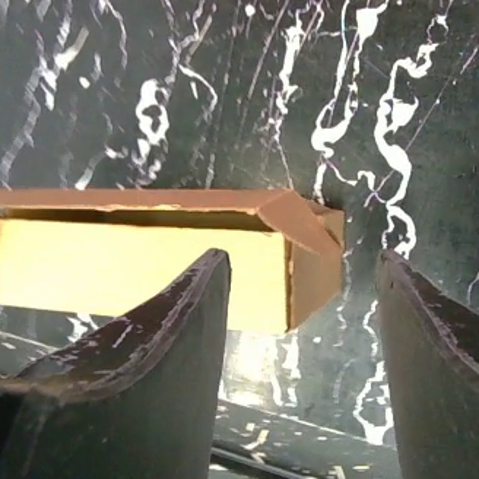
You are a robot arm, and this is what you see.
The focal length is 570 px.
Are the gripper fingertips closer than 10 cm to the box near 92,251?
No
